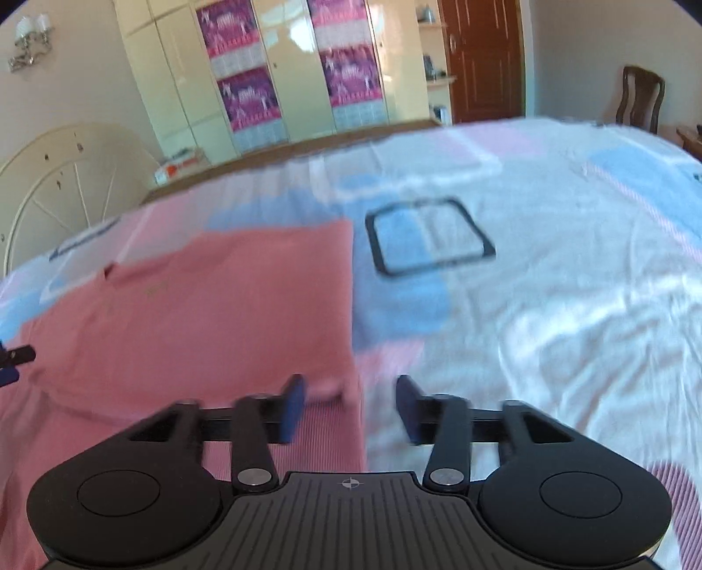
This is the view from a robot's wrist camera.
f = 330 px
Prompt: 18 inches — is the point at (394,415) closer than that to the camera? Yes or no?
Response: yes

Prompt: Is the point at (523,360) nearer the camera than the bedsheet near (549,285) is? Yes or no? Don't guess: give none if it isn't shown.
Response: yes

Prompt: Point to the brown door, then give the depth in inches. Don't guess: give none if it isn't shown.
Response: (483,57), 87.3 inches

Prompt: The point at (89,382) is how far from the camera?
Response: 9.2 inches

